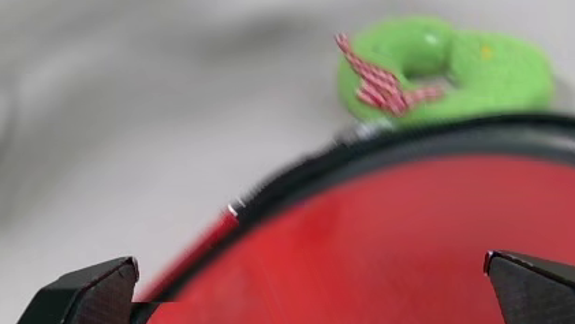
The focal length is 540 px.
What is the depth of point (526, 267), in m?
0.091
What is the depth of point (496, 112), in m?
0.174
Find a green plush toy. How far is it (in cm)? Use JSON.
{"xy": [496, 73], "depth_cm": 19.1}
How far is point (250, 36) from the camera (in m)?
0.268
